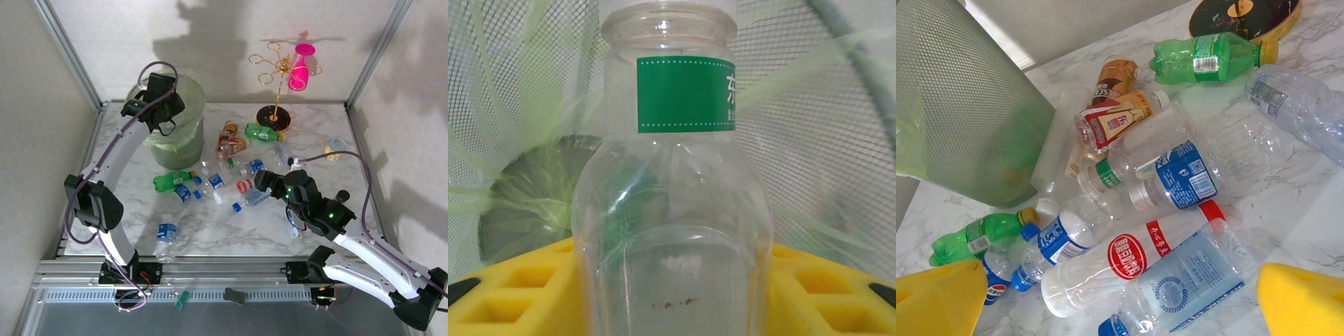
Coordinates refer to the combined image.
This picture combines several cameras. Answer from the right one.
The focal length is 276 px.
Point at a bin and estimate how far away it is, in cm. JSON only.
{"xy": [973, 105], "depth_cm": 32.4}
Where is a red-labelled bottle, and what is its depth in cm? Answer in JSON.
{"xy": [1127, 259], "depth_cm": 27.3}
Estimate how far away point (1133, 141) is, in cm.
33.7
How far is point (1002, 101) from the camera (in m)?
0.359
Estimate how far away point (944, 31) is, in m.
0.292
